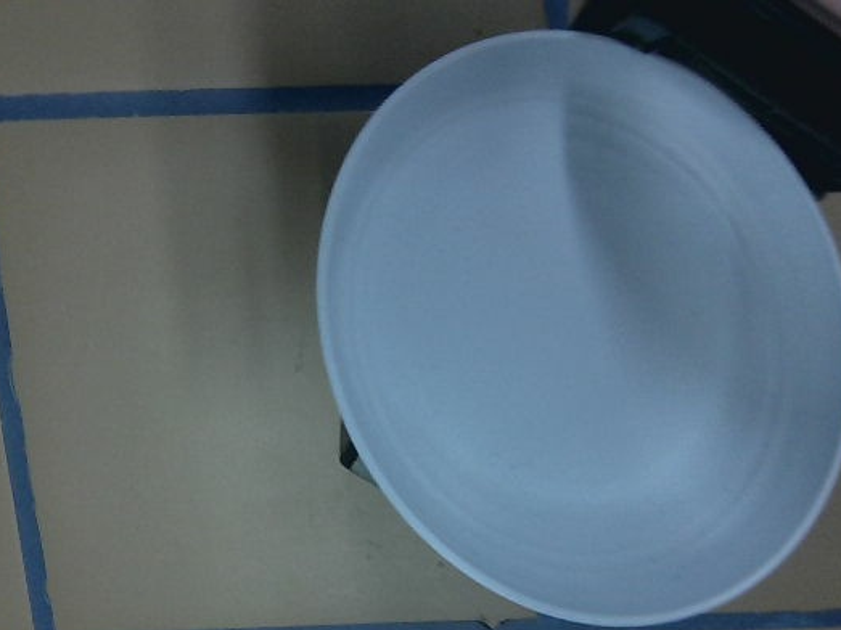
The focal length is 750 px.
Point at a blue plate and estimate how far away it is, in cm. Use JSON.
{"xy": [584, 320], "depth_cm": 29.0}
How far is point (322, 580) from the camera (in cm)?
34.5
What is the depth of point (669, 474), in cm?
28.4
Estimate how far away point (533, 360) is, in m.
0.290
